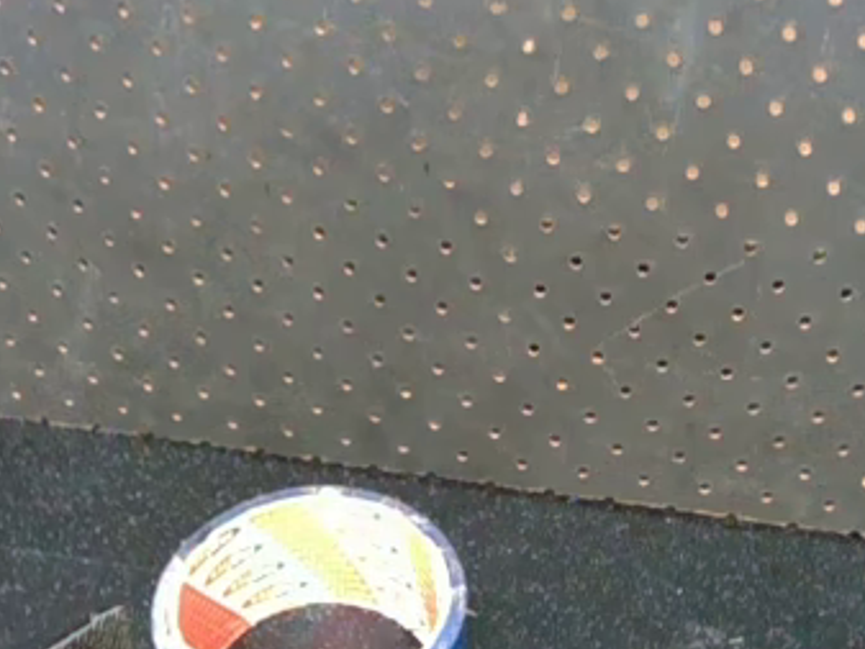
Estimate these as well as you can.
- How far apart are the jaw tips and the tape roll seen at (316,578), in mm? Number only.
= 221
